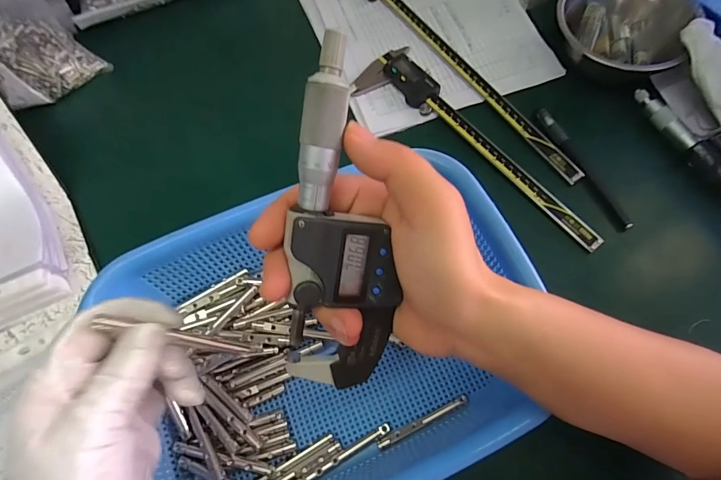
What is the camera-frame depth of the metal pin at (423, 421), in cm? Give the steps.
Opposite edges: (377, 446), (467, 397)
Physical span across the line of sight ~ 7.6 cm
Span in the image = sqrt((467 - 377)**2 + (446 - 397)**2) = 102 px
Focal length ~ 390 px
Depth = focal length * physical span / span in the image = 390 * 7.6 / 102 = 29.1 cm
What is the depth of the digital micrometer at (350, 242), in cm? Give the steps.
Opposite edges: (334, 29), (341, 390)
Physical span across the line of sight ~ 16.2 cm
Span in the image = sqrt((341 - 334)**2 + (390 - 29)**2) = 361 px
Depth = focal length * physical span / span in the image = 390 * 16.2 / 361 = 17.5 cm
